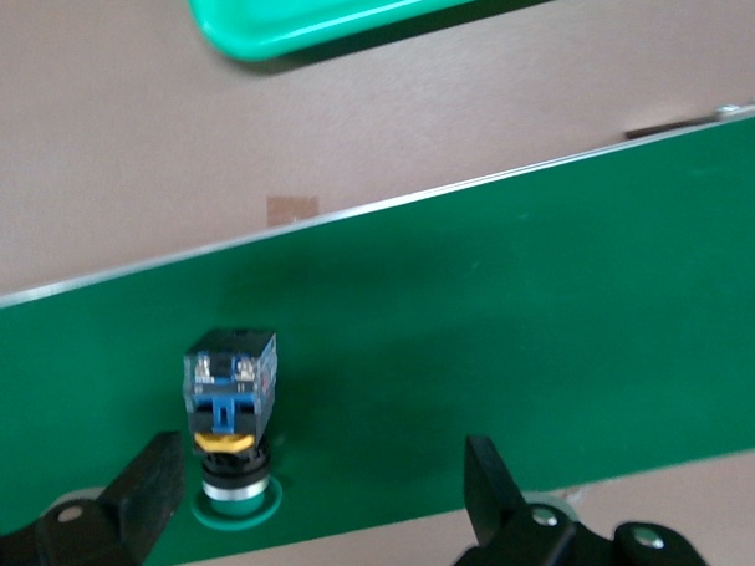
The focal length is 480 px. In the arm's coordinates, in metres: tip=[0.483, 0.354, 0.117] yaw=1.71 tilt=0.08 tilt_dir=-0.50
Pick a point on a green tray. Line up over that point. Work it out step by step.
Green tray: pixel (253, 15)
Where the gripper would land: (340, 385)
Gap right in the picture ≈ -0.045 m
Gap up in the picture ≈ 0.176 m
Picture right, in the arm's axes = (cos(yaw), sin(yaw)) = (cos(1.71), sin(1.71)) = (-0.139, 0.990)
Picture up, in the arm's axes = (-sin(yaw), cos(yaw)) = (-0.990, -0.139)
Move = gap right · picture right + gap up · picture up = -0.045 · (-0.139, 0.990) + 0.176 · (-0.990, -0.139) = (-0.168, -0.069) m
Goal = tip + move = (0.483, 0.354) + (-0.168, -0.069) = (0.315, 0.285) m
Distance to move = √((-0.168)² + (-0.069)²) = 0.182 m
Lined up to begin with (within 0.02 m)? 0.182 ≥ 0.02, so no
